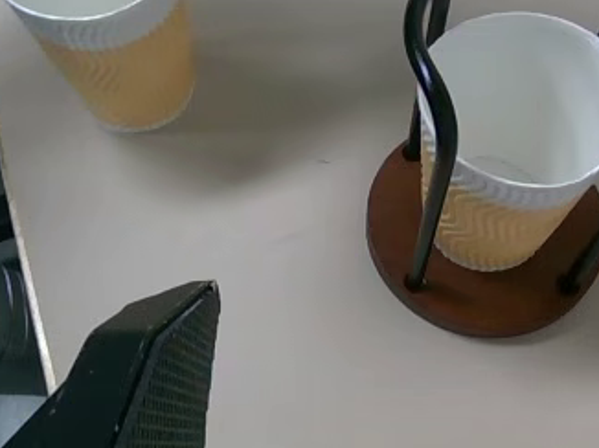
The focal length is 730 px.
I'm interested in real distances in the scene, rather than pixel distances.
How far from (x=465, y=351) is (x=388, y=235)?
2.32 inches

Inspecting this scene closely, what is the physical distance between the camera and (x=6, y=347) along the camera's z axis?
1.678 feet

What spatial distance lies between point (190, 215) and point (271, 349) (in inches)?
2.91

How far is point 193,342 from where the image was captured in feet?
0.304

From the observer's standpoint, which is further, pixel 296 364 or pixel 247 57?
pixel 247 57

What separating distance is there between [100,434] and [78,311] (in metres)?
0.262

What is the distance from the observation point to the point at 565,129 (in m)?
0.274

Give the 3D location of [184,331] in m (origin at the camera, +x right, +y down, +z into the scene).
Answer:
(-0.014, 0.013, 0.087)

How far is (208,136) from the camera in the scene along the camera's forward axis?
1.152 feet

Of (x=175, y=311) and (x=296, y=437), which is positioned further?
(x=296, y=437)

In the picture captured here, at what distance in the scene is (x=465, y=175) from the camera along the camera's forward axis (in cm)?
23.8

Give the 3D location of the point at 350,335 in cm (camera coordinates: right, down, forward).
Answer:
(2.1, 4.7, 30.3)

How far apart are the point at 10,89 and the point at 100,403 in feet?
1.098

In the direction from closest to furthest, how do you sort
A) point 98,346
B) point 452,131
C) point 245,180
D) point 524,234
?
point 98,346, point 452,131, point 524,234, point 245,180

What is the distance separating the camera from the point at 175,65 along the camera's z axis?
1.078 ft

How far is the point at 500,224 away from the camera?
26.0cm

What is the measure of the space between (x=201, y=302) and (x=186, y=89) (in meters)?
0.268

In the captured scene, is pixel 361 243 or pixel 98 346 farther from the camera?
pixel 361 243

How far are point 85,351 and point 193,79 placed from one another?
30.0 cm

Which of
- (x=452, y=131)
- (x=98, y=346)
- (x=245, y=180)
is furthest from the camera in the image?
(x=245, y=180)

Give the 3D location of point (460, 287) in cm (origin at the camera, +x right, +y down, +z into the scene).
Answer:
(6.7, 2.7, 30.0)

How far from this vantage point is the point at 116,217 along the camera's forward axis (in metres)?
0.335

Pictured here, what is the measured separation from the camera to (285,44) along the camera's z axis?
0.373m
